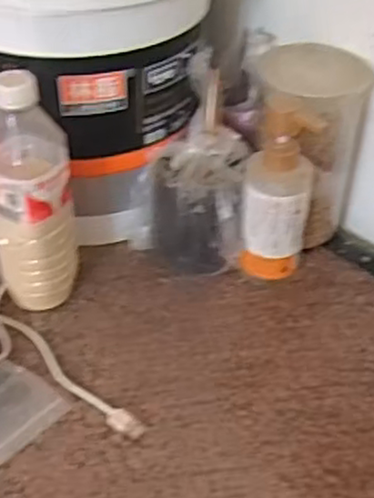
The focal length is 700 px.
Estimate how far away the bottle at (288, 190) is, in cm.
65.3
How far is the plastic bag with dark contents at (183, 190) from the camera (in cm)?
69.4
